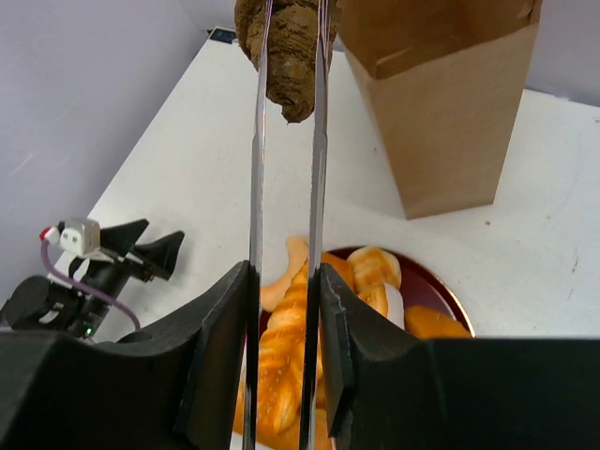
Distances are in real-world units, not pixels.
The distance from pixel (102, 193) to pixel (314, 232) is 0.84 m.
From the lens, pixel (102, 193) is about 0.85 m away.
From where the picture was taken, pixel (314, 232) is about 0.15 m away.
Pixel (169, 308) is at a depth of 0.64 m.
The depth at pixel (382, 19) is 0.54 m.
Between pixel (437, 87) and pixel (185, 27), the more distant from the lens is pixel (185, 27).
